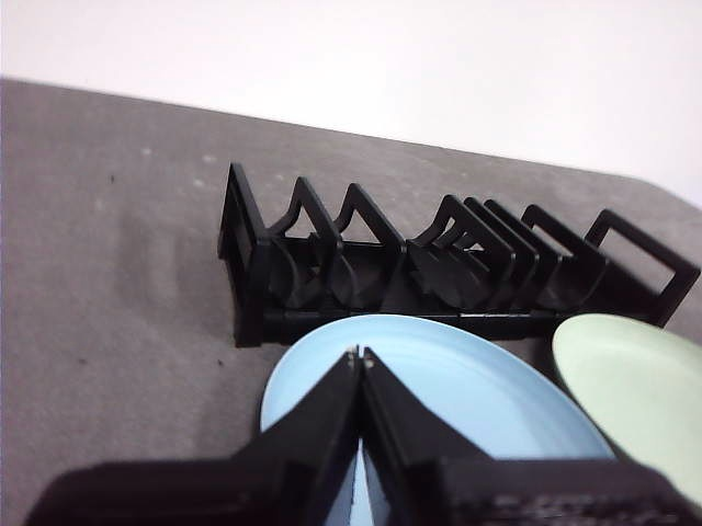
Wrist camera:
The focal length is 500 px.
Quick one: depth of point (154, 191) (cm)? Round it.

Roughly 47 centimetres from the viewpoint.

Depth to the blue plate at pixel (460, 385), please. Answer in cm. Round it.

It's 34 centimetres away.

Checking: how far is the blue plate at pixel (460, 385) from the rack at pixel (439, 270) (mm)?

124 millimetres

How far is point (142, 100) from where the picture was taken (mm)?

Its depth is about 682 millimetres.

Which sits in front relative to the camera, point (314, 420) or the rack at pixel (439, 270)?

Point (314, 420) is closer to the camera.

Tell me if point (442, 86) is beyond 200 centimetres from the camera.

Nope.

